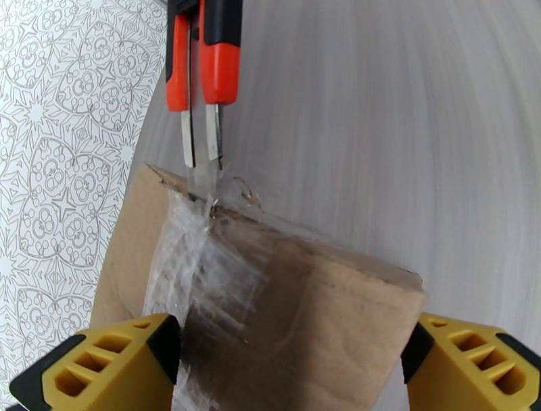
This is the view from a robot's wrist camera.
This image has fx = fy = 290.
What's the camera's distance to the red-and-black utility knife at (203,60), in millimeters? About 81 mm
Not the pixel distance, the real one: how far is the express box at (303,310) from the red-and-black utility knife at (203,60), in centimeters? About 8.2 cm
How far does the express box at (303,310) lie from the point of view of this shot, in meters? About 0.076 m
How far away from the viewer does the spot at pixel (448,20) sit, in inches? About 9.0 in
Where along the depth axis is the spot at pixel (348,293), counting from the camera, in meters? About 0.071 m
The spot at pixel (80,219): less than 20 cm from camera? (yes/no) No
